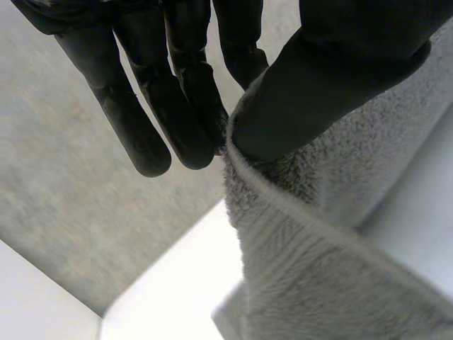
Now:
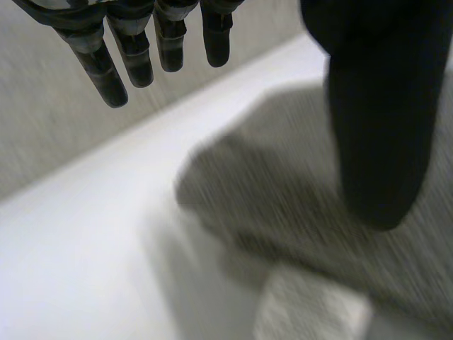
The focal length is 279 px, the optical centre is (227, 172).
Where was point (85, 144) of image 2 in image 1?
[203, 207]
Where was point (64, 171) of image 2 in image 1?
[195, 233]
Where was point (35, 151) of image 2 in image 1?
[169, 220]
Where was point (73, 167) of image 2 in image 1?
[202, 228]
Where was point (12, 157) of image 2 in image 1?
[155, 229]
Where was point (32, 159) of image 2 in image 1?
[168, 227]
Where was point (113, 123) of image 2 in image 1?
[220, 186]
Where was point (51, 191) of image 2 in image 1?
[195, 251]
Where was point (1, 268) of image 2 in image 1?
[197, 315]
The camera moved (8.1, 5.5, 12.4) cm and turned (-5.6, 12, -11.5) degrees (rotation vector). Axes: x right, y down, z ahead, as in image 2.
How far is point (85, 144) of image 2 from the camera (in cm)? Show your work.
Match in image 1: (203, 207)
Lens distortion: small
With the camera's turn undone = (203, 207) rotated by (5.6, -12, 11.5) degrees = (139, 169)
Disparity in x = 139 - 85 = 54 px
Pixels from centre = 139 - 227 = -88 px
Depth = (focal length * move right - pixels from centre * move ahead) / disparity = (279 * 8.1 - (-88) * 12.4) / 54 = (2259.9 - (-1091.2)) / 54 = 3351.1 / 54 = 62.1 cm
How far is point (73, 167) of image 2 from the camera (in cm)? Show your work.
Match in image 1: (202, 228)
Lens distortion: small
With the camera's turn undone = (202, 228) rotated by (5.6, -12, 11.5) degrees = (134, 190)
Disparity in x = 134 - 73 = 61 px
Pixels from centre = 134 - 227 = -93 px
Depth = (focal length * move right - pixels from centre * move ahead) / disparity = (279 * 8.1 - (-93) * 12.4) / 61 = (2259.9 - (-1153.2)) / 61 = 3413.1 / 61 = 56.0 cm
